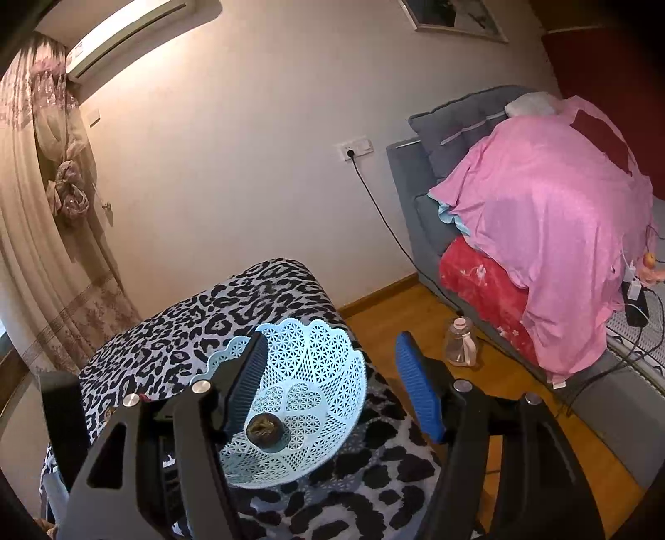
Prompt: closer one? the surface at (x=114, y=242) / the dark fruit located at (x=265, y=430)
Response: The nearer one is the dark fruit located at (x=265, y=430).

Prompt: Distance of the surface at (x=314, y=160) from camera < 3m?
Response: yes

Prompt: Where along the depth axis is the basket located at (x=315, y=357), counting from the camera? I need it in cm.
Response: The basket located at (x=315, y=357) sits about 29.8cm away.

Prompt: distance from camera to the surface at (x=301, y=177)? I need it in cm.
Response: 122.3cm or so.

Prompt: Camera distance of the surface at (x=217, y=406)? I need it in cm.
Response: About 7.2cm from the camera.

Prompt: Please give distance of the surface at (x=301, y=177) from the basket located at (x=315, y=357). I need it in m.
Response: Estimated: 1.099m.

